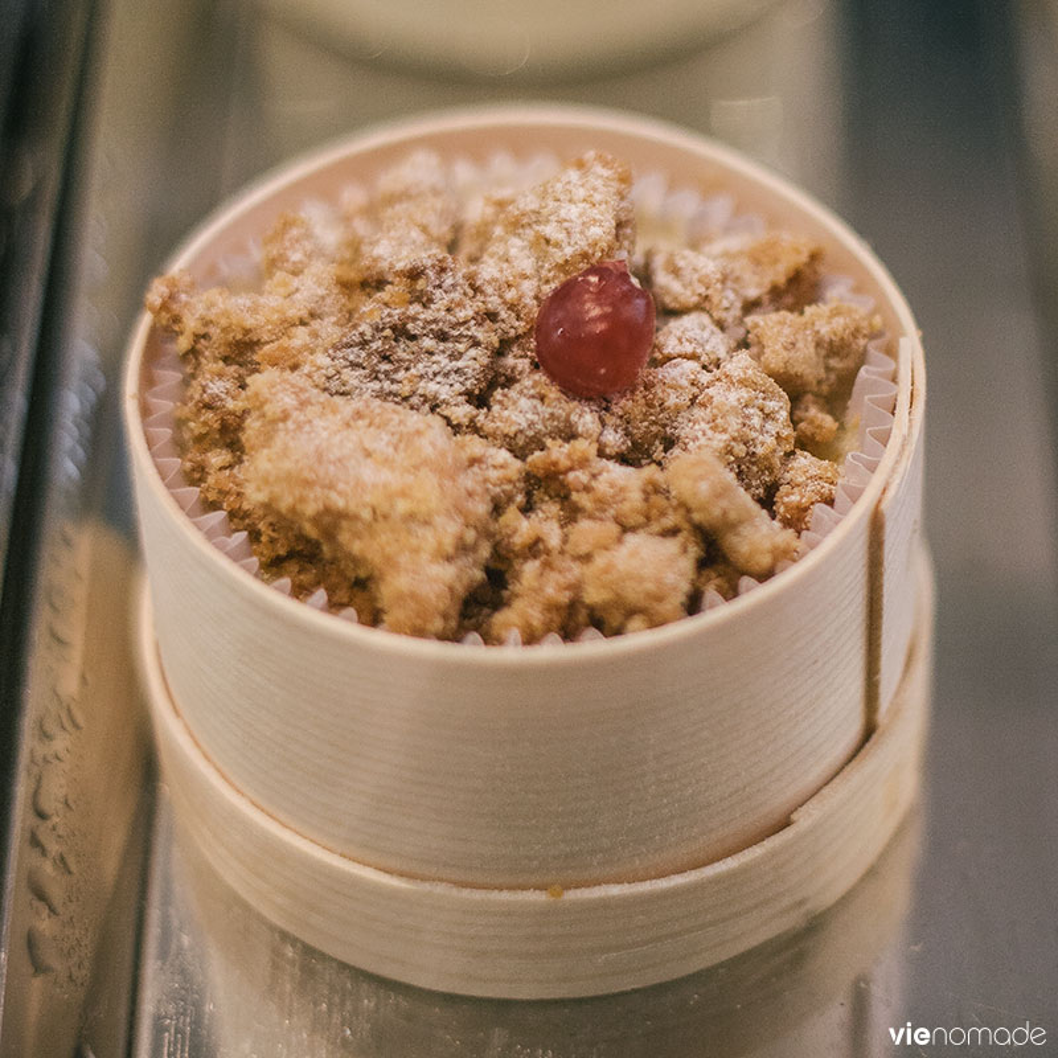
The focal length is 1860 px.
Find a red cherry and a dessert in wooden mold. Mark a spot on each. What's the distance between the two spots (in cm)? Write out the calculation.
Red cherry: at (595, 331), depth: about 23.1 cm
Dessert in wooden mold: at (542, 537), depth: about 22.8 cm
Offset in the image plane: about 2.6 cm
Depth offset = 23.1 - 22.8 = 0.3 cm
Total distance = sqrt(offset in the image plane^2 + depth offset^2) = sqrt(2.6^2 + 0.3^2) = 2.6 cm
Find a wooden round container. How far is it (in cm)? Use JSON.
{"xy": [541, 709], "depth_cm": 21.7}
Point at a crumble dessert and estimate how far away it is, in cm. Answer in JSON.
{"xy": [501, 443], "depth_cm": 23.4}
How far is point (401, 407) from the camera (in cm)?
23.3
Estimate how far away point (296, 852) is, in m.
0.245
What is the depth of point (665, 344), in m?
0.244
